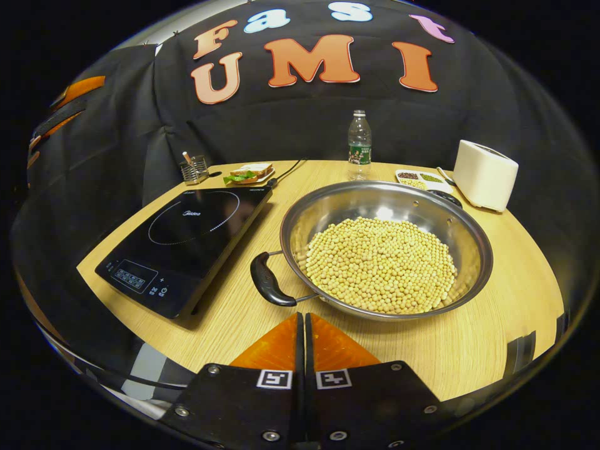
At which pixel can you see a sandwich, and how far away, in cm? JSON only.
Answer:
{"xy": [250, 173], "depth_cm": 52.8}

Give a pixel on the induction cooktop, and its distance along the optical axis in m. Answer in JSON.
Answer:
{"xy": [185, 240], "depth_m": 0.276}

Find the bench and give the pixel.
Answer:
[500, 274]

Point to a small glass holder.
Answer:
[194,169]

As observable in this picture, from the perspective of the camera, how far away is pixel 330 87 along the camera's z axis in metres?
0.574

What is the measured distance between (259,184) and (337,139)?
0.388 m

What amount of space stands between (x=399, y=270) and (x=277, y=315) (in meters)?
0.166

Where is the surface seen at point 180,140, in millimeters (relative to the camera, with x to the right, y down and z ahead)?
(-589, -477, 773)

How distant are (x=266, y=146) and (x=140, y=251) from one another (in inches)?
27.09

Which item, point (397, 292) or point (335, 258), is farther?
point (335, 258)

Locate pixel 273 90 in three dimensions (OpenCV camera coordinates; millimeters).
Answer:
(-106, -603, 614)

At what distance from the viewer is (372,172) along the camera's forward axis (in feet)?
1.892

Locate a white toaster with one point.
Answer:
[485, 174]

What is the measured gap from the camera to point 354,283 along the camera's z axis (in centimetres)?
22.2

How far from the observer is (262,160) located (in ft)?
2.720

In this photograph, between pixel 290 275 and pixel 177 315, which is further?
pixel 290 275

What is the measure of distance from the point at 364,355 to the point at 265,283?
11.0 centimetres

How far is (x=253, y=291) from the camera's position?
24.7 cm

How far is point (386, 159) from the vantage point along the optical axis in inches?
27.39

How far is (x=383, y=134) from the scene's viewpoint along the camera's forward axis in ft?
2.102

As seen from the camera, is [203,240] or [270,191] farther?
[270,191]

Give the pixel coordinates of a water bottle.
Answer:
(359, 137)

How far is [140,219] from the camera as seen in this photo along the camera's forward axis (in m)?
0.453
